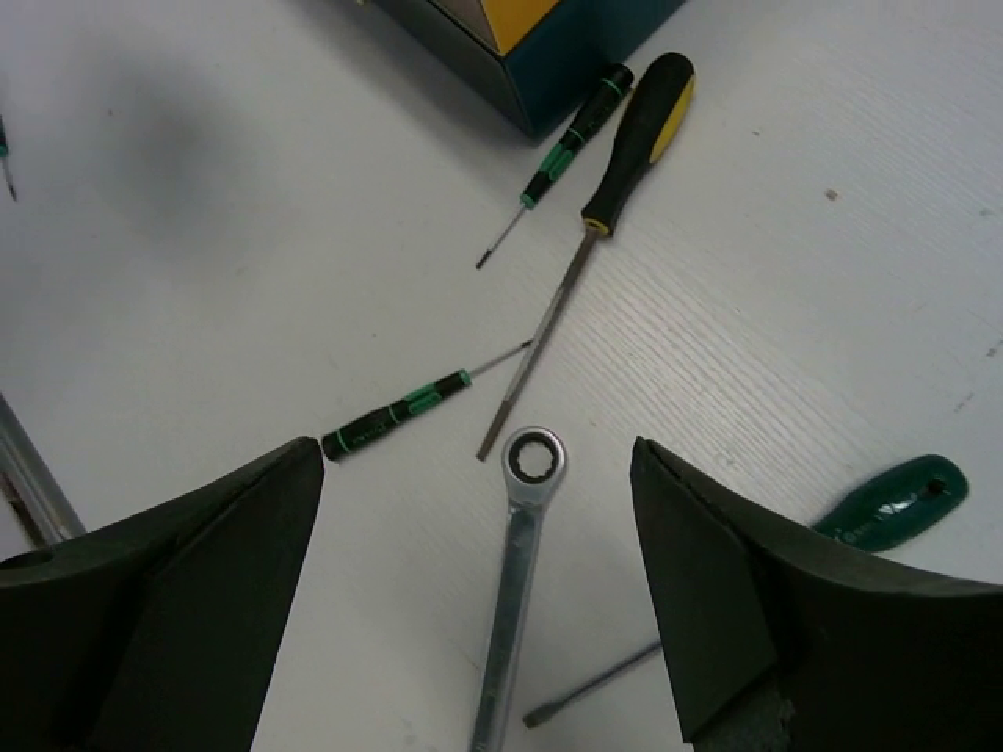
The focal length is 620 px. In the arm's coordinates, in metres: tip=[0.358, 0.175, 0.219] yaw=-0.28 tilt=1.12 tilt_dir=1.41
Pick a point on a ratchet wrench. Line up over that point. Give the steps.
Ratchet wrench: pixel (535, 461)
Going straight down, the gripper lands at: (577, 494)
Error right in the image: about -0.024 m
Error up in the image: about 0.019 m
Image right, in the arm's axes = (cos(yaw), sin(yaw)) = (cos(-0.28), sin(-0.28)) = (0.961, -0.276)
Image up, in the arm's axes = (-sin(yaw), cos(yaw)) = (0.276, 0.961)
Move = error right * image right + error up * image up = -0.024 * (0.961, -0.276) + 0.019 * (0.276, 0.961) = (-0.018, 0.025) m
Goal = tip + move = (0.358, 0.175) + (-0.018, 0.025) = (0.340, 0.200) m
Length of the move = sqrt((-0.018)^2 + 0.025^2) = 0.031 m
Lined up already (within 0.02 m)? 0.031 >= 0.02, so no
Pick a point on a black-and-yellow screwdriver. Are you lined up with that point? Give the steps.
Black-and-yellow screwdriver: pixel (655, 110)
Going straight down, the gripper lands at: (577, 494)
Error right in the image: about 0.052 m
Error up in the image: about 0.211 m
Image right, in the arm's axes = (cos(yaw), sin(yaw)) = (cos(-0.28), sin(-0.28)) = (0.961, -0.276)
Image up, in the arm's axes = (-sin(yaw), cos(yaw)) = (0.276, 0.961)
Move = error right * image right + error up * image up = 0.052 * (0.961, -0.276) + 0.211 * (0.276, 0.961) = (0.108, 0.188) m
Goal = tip + move = (0.358, 0.175) + (0.108, 0.188) = (0.466, 0.363) m
Length of the move = sqrt(0.108^2 + 0.188^2) = 0.217 m
Lined up (within 0.02 m)? 0.217 >= 0.02, so no
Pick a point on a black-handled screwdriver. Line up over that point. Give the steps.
Black-handled screwdriver: pixel (601, 105)
Going straight down, the gripper lands at: (577, 494)
Error right in the image: about 0.021 m
Error up in the image: about 0.229 m
Image right, in the arm's axes = (cos(yaw), sin(yaw)) = (cos(-0.28), sin(-0.28)) = (0.961, -0.276)
Image up, in the arm's axes = (-sin(yaw), cos(yaw)) = (0.276, 0.961)
Move = error right * image right + error up * image up = 0.021 * (0.961, -0.276) + 0.229 * (0.276, 0.961) = (0.083, 0.214) m
Goal = tip + move = (0.358, 0.175) + (0.083, 0.214) = (0.441, 0.389) m
Length of the move = sqrt(0.083^2 + 0.214^2) = 0.230 m
Lined up already (within 0.02 m)? 0.230 >= 0.02, so no
